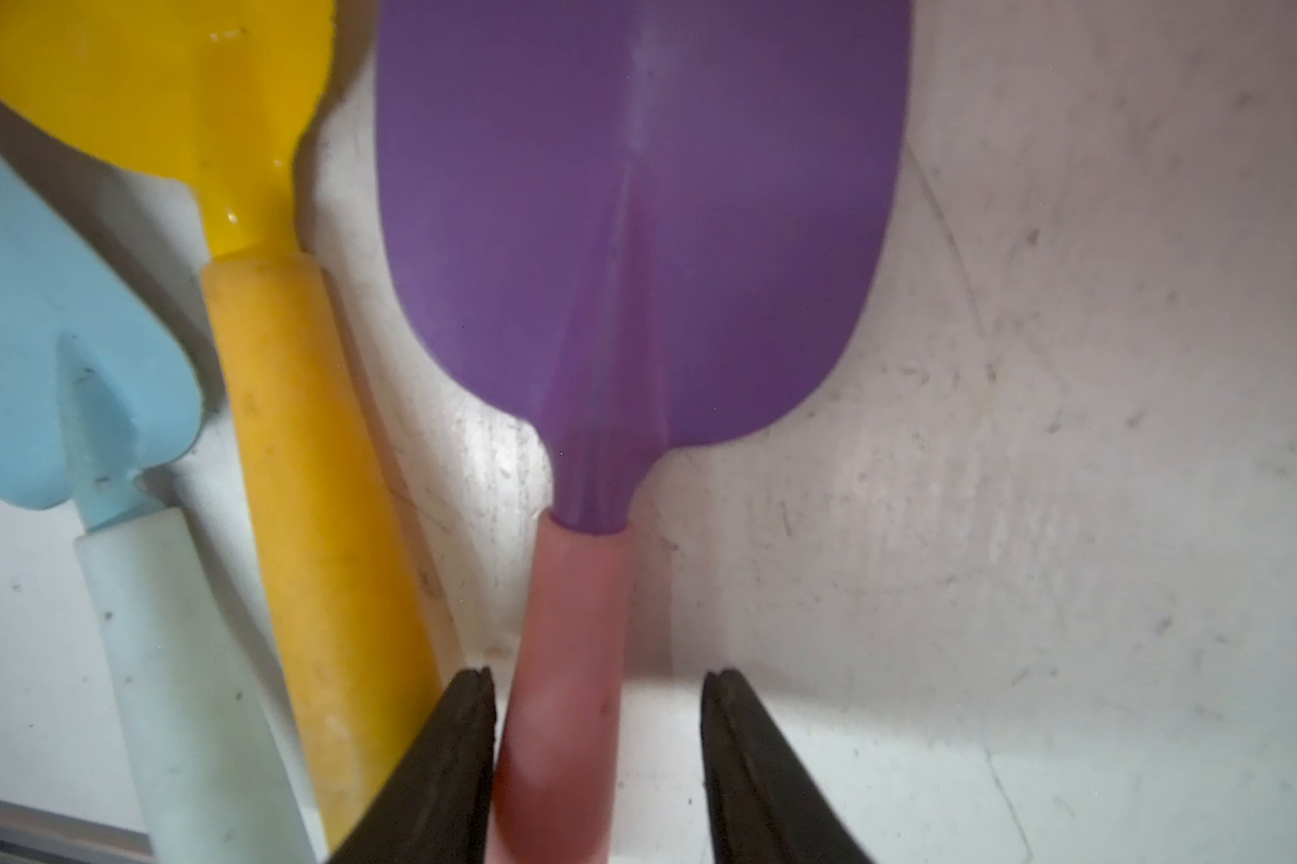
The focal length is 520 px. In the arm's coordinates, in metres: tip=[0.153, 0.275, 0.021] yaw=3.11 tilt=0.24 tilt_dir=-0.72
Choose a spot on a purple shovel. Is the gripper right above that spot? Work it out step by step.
Purple shovel: at (638, 184)
Spot straight below the gripper: (613, 702)
Gap right in the image ≈ 0.001 m
Gap up in the image ≈ 0.083 m
Image right, in the arm's axes = (cos(yaw), sin(yaw)) = (cos(3.11), sin(3.11)) = (-1.000, 0.032)
Image up, in the arm's axes = (-sin(yaw), cos(yaw)) = (-0.032, -1.000)
Move = gap right × image right + gap up × image up = 0.001 × (-1.000, 0.032) + 0.083 × (-0.032, -1.000) = (-0.004, -0.083) m
New position = tip + move = (0.153, 0.275) + (-0.004, -0.083) = (0.149, 0.192) m
Length of the move = √((-0.004)² + (-0.083)²) = 0.083 m
Lined up (within 0.02 m)? 0.083 ≥ 0.02, so no
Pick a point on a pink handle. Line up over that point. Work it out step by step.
Pink handle: at (567, 666)
Spot straight below the gripper: (613, 702)
Gap right in the image ≈ -0.006 m
Gap up in the image ≈ 0.016 m
Image right, in the arm's axes = (cos(yaw), sin(yaw)) = (cos(3.11), sin(3.11)) = (-1.000, 0.032)
Image up, in the arm's axes = (-sin(yaw), cos(yaw)) = (-0.032, -1.000)
Move = gap right × image right + gap up × image up = -0.006 × (-1.000, 0.032) + 0.016 × (-0.032, -1.000) = (0.005, -0.016) m
New position = tip + move = (0.153, 0.275) + (0.005, -0.016) = (0.158, 0.259) m
Length of the move = √(0.005² + (-0.016)²) = 0.017 m
Already lined up (within 0.02 m)? 0.017 < 0.02, so yes
